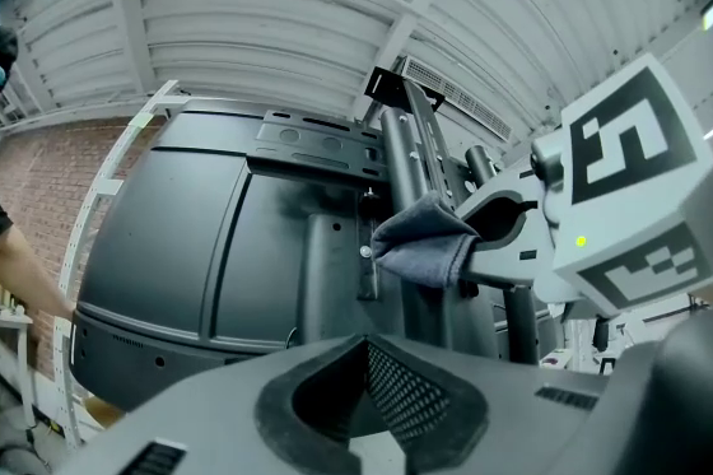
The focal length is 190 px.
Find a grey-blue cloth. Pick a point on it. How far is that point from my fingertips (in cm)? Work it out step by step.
Where the fingertips would meet: pixel (373, 327), depth ≈ 11.0 cm
Grey-blue cloth: pixel (424, 243), depth ≈ 14.4 cm
Ahead = object depth - fingertip depth = 14.4 - 11.0 = 3.4 cm
Right of the fingertips ≈ 4.1 cm
Down from the fingertips ≈ -5.0 cm
Straight-line distance = √(ahead² + right² + down²) = √(3.4² + 4.1² + (-5.0)²) = 7.3 cm
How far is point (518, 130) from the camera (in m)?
1.616
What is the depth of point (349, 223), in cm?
29.6
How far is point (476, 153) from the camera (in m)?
0.365
